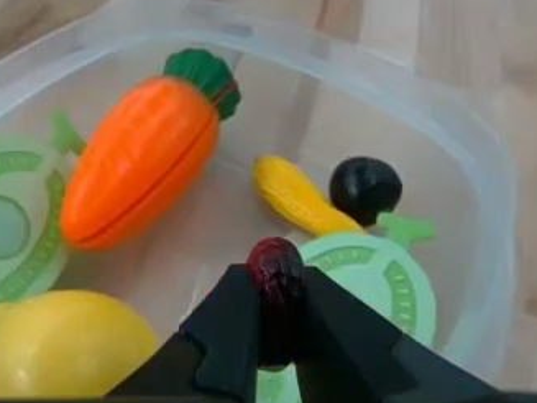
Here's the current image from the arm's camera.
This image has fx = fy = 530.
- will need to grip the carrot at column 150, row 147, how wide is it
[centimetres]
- ~4.0 centimetres
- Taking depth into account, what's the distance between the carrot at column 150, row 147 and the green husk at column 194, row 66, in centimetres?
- ~4.3 centimetres
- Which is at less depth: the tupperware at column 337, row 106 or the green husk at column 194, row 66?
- the green husk
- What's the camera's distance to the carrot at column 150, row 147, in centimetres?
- ~19.0 centimetres
